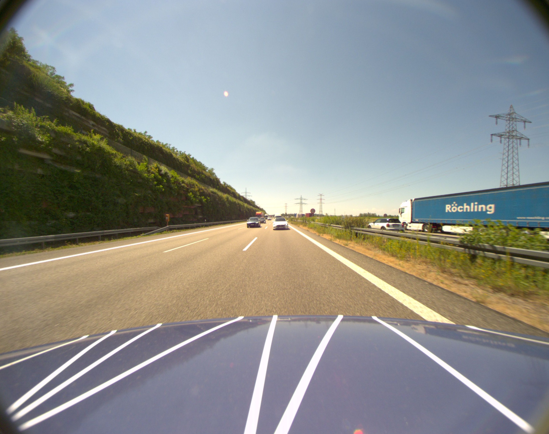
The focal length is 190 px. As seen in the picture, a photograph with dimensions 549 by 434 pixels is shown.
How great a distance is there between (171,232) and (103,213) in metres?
6.47

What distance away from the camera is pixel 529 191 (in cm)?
1292

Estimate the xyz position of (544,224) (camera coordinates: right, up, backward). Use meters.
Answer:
(16.94, -0.31, -12.16)

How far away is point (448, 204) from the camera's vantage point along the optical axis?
1891cm

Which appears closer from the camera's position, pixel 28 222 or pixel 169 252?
pixel 169 252

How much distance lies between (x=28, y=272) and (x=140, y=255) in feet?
11.0

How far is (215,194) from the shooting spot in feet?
176

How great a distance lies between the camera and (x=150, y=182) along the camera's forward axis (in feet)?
82.0

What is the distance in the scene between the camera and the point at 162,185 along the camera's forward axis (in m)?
27.5

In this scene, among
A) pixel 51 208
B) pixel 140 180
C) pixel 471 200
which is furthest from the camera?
pixel 140 180

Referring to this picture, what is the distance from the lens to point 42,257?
9.29 metres

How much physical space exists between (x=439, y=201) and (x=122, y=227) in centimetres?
3254

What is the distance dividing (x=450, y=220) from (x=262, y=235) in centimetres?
1822

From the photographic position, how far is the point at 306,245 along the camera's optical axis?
1101 cm

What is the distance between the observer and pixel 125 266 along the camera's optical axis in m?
7.01

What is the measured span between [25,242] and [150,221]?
48.5 feet

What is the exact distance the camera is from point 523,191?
43.4ft

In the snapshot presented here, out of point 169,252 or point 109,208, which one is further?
point 109,208

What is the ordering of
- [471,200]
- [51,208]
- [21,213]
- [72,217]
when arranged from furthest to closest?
[471,200] > [72,217] > [51,208] > [21,213]

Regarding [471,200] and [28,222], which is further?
[471,200]

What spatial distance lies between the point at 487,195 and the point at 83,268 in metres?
25.6

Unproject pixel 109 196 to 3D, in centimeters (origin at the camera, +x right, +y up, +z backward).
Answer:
(-1564, 207, -1813)

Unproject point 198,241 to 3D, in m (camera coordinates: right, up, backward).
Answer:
(-5.62, -1.63, -14.14)
